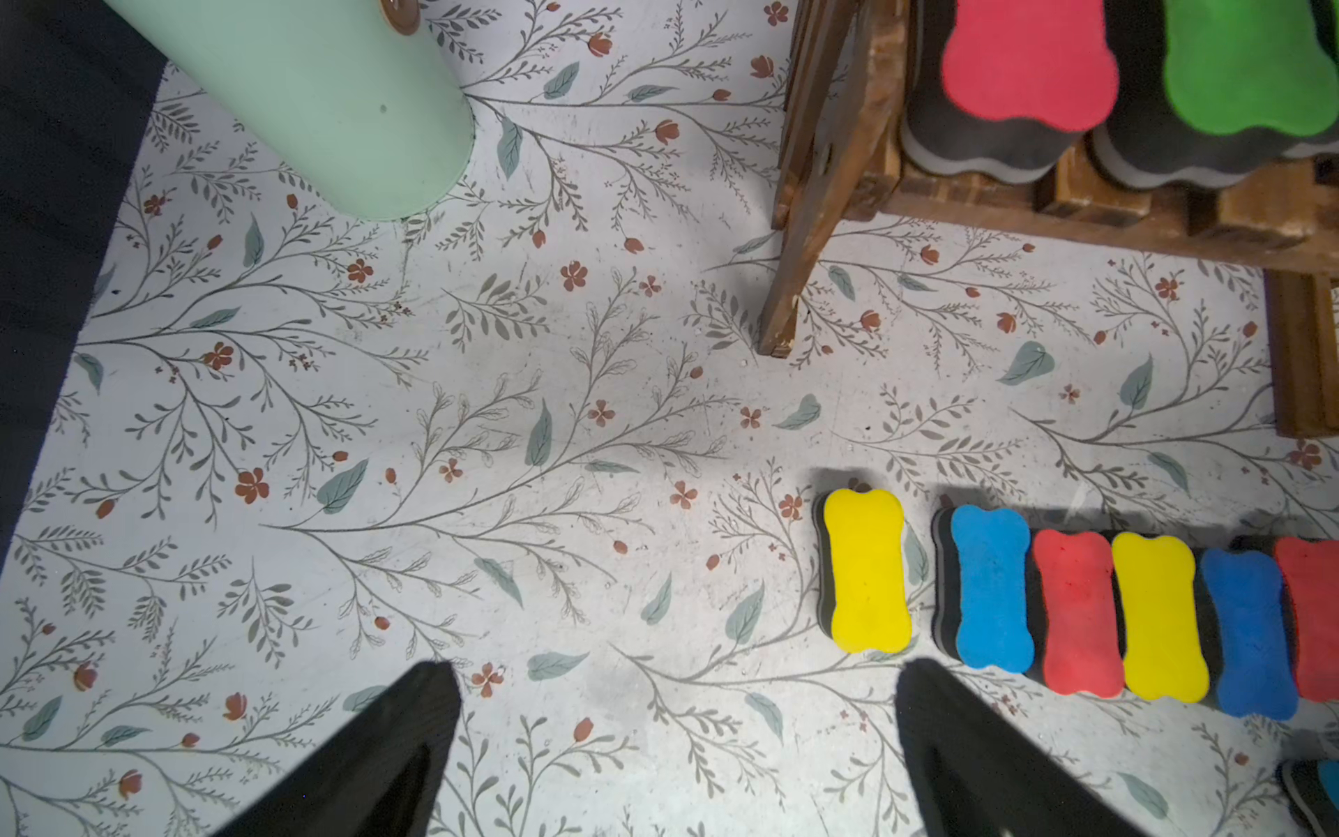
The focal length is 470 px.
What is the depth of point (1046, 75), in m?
0.100
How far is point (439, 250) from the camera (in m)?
0.280
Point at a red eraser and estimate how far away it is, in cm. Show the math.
Position in the image: (1029, 62)
Edges: (942, 66), (1116, 66)
Size in pixels = 1116 - 942 = 174 px
True size ≈ 3.6 cm
Distance = focal length · true size / size in pixels = 470 · 3.6 / 174 = 9.7 cm
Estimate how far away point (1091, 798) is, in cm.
6.2
